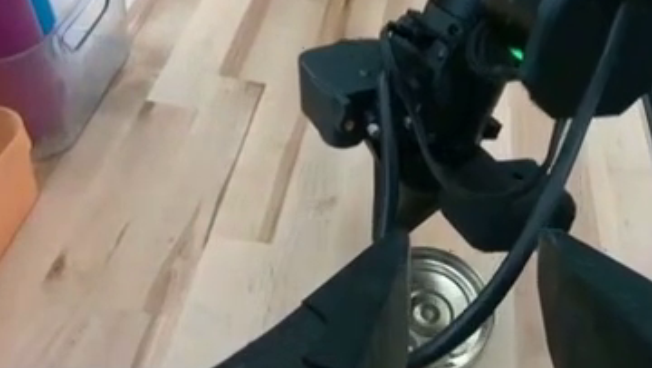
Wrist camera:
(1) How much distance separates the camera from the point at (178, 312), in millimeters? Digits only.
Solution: 397
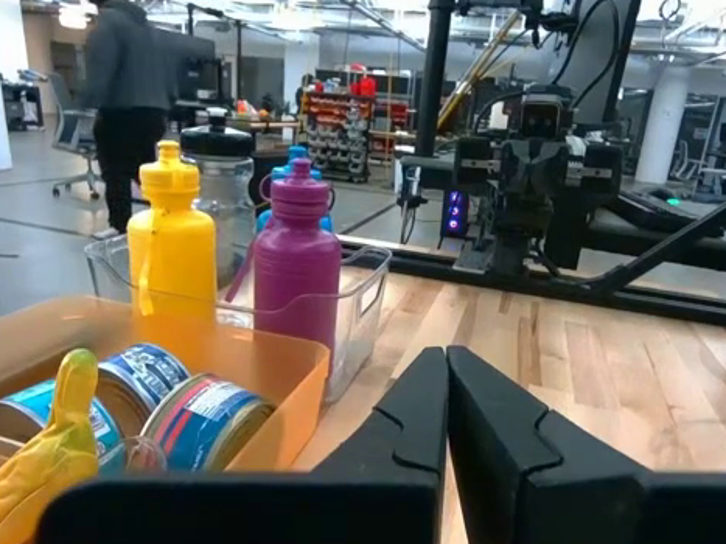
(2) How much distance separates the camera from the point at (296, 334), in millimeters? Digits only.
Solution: 404
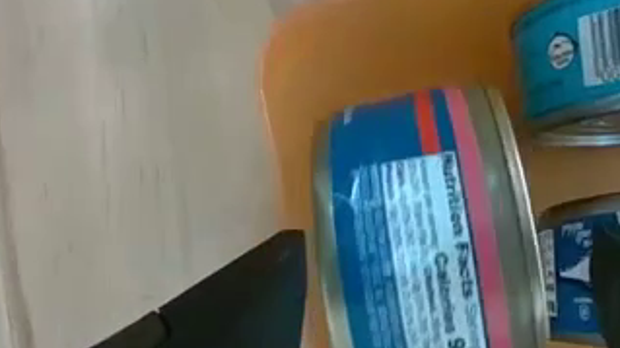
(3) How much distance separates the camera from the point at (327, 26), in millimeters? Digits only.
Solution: 155
